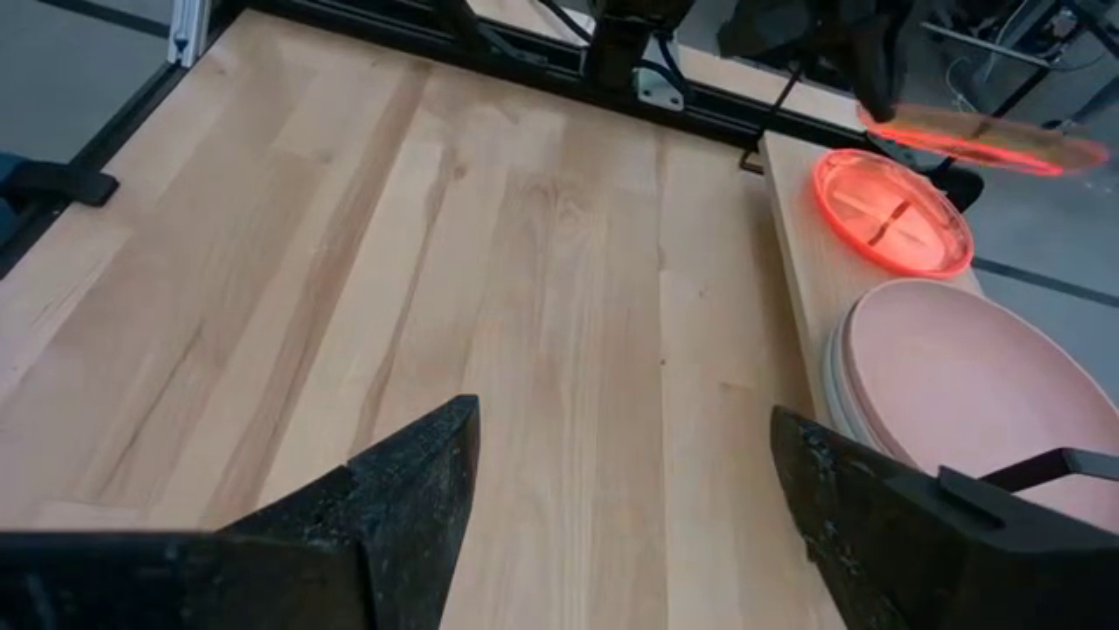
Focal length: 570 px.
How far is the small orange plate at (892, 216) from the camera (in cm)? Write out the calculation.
Physical size ≈ 14.6 cm
Edge pixels: (813, 171), (969, 260)
Apparent size = √((969 − 813)² + (260 − 171)²) = 180 px
Depth = focal length × physical size ÷ apparent size = 570 × 14.6 ÷ 180 = 46.2 cm
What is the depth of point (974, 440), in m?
0.361
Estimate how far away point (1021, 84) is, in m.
3.135
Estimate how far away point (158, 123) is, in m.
0.425
